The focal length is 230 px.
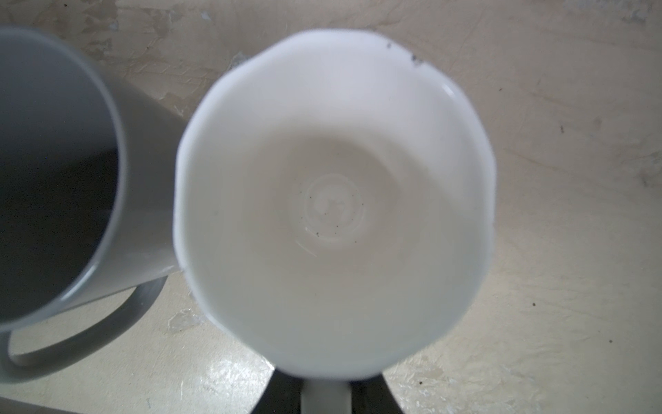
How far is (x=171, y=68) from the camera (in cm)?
18.3

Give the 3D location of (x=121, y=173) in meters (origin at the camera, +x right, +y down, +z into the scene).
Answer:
(-0.054, -0.008, 0.061)

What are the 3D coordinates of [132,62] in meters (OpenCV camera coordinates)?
(-0.155, -0.105, 0.185)

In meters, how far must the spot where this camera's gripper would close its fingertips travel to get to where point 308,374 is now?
0.04

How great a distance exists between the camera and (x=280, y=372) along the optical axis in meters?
0.07

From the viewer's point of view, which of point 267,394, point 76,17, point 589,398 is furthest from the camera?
point 76,17

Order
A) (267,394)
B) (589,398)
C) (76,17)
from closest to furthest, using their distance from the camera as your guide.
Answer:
(267,394)
(589,398)
(76,17)

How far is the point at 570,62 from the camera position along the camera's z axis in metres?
0.17

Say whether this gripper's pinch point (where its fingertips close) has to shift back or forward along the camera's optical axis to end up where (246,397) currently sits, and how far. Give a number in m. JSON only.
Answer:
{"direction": "forward", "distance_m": 0.075}

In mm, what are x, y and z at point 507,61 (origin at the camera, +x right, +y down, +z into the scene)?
(132, -98, 171)

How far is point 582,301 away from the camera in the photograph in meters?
0.16

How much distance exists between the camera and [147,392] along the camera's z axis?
0.17 metres

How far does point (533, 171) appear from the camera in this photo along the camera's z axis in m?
0.17

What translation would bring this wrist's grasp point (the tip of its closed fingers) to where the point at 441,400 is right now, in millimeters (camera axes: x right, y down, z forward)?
(81, 78, 68)

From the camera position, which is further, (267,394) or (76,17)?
(76,17)

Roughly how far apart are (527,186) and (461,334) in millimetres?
109

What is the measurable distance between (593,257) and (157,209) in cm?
25.7

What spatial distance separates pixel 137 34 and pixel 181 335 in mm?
224

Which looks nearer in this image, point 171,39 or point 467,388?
point 467,388

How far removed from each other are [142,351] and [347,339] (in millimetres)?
193

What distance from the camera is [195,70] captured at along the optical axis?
18.2 cm

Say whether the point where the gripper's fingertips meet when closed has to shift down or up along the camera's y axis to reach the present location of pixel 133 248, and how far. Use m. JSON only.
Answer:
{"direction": "up", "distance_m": 0.038}

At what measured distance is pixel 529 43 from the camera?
0.17 meters

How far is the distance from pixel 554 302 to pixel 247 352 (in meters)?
0.22

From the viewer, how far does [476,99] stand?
171 mm

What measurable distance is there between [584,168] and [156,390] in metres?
0.35

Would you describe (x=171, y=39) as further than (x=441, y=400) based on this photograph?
Yes
